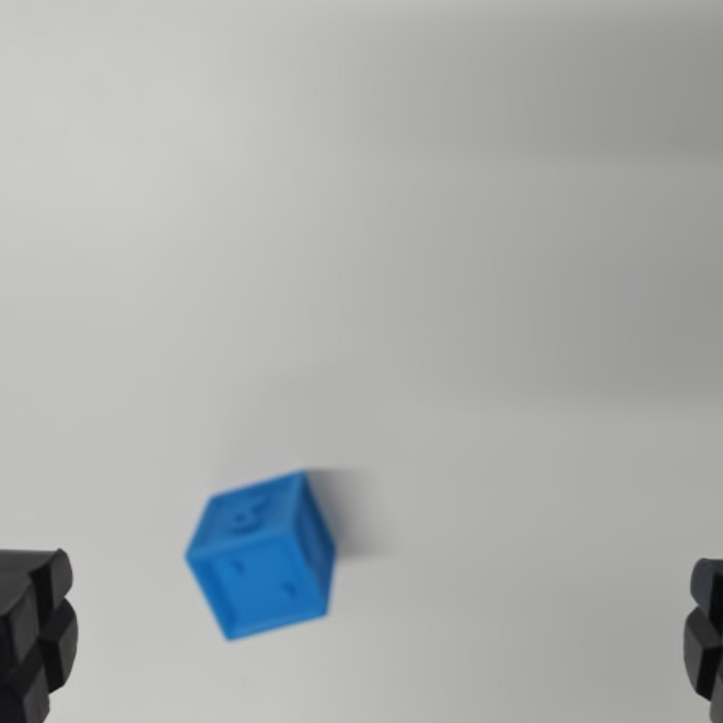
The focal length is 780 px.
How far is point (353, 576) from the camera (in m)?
0.43
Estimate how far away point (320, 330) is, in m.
0.38
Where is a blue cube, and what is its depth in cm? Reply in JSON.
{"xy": [260, 553], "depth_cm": 36.9}
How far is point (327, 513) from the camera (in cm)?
41.9
